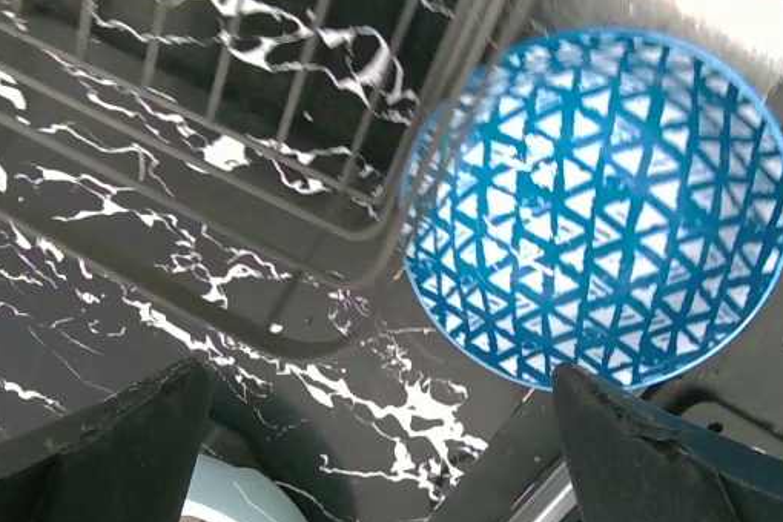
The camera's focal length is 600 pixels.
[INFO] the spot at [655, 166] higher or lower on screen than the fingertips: higher
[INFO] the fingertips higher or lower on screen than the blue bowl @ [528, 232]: lower
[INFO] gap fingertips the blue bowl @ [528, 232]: 108 millimetres
